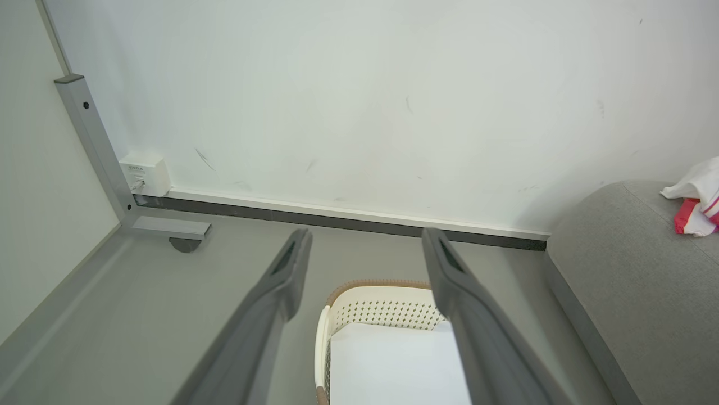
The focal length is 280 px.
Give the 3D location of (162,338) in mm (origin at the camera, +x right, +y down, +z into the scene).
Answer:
(-375, 234, 505)

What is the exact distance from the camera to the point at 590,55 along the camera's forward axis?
529 millimetres

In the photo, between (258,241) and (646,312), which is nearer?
(646,312)

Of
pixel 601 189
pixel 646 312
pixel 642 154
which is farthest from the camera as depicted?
pixel 642 154

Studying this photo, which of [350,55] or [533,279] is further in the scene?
[533,279]

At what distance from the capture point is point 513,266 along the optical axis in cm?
78.8

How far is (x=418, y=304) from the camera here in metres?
0.52

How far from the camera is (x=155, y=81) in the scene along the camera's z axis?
568 millimetres

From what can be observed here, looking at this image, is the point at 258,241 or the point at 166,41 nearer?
the point at 166,41

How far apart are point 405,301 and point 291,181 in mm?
421

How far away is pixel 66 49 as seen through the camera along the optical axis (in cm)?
52.5

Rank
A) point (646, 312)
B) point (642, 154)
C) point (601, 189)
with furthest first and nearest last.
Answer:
point (642, 154) > point (601, 189) > point (646, 312)

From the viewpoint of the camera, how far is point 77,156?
1.542 ft

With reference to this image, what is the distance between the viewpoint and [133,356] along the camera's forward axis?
1.553 feet

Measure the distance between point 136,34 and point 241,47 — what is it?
20.8cm

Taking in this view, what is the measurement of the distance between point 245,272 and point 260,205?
19.6 cm

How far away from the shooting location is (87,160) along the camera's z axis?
1.610ft

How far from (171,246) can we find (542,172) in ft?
3.15

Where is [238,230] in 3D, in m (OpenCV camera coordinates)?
(-0.333, 0.045, 0.749)

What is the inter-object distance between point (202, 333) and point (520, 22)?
851mm

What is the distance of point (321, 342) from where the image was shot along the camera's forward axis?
0.37 metres

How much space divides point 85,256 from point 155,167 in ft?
0.81

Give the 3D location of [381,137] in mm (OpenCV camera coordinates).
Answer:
(51, -181, 644)
